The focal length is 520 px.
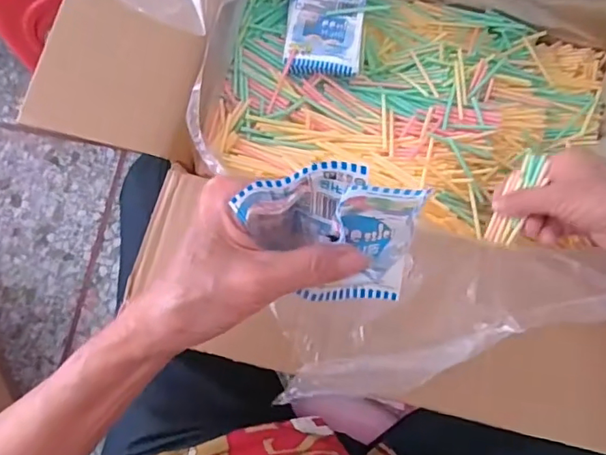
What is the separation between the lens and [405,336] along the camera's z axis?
368mm

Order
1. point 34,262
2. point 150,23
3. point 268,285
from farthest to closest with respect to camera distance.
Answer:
point 34,262
point 150,23
point 268,285

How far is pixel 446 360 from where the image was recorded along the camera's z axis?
351mm

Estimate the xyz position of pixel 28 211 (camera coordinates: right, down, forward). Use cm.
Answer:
(-58.6, -3.4, 110.6)

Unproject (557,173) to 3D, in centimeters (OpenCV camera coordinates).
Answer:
(19.7, -4.2, 40.8)

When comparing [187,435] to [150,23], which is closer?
[150,23]

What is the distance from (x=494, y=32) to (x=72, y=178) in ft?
2.986

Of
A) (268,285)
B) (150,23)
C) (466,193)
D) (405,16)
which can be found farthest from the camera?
(405,16)

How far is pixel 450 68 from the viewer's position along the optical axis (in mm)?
519

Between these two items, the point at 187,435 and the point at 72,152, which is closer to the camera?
the point at 187,435

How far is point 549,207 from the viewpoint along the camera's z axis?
388 mm

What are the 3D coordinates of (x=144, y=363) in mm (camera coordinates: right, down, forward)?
(-82, 71, 272)

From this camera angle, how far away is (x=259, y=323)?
1.216ft

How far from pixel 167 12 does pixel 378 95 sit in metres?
0.207

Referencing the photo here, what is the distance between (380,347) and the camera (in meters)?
0.369

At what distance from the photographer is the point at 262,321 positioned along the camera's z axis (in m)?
0.370

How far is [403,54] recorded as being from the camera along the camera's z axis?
1.730 ft

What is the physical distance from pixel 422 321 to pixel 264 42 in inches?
11.78

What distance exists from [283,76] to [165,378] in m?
0.315

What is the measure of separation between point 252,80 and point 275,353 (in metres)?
0.253

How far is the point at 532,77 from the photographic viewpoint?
537 mm

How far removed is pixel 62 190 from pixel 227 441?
0.853 meters

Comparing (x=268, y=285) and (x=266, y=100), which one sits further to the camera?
(x=266, y=100)
